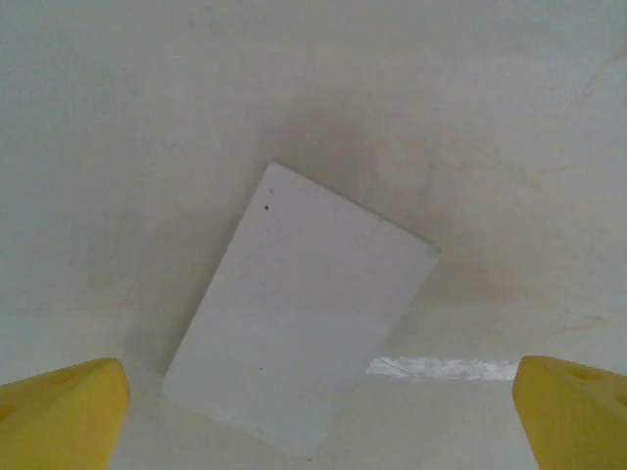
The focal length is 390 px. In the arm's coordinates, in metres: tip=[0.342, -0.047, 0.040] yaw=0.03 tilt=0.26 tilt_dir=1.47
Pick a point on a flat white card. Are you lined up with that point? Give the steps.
Flat white card: at (305, 342)
Going straight down, the gripper lands at: (317, 339)
Error right in the picture ≈ -0.003 m
Error up in the picture ≈ -0.001 m
Picture right, in the arm's axes = (cos(yaw), sin(yaw)) = (cos(0.03), sin(0.03)) = (1.000, 0.030)
Picture up, in the arm's axes = (-sin(yaw), cos(yaw)) = (-0.030, 1.000)
Move = error right × picture right + error up × picture up = -0.003 × (1.000, 0.030) + (-0.001) × (-0.030, 1.000) = (-0.003, -0.001) m
New position = tip + move = (0.342, -0.047) + (-0.003, -0.001) = (0.339, -0.048) m
Distance to move = √((-0.003)² + (-0.001)²) = 0.003 m
Lined up (within 0.02 m)? 0.003 < 0.02, so yes
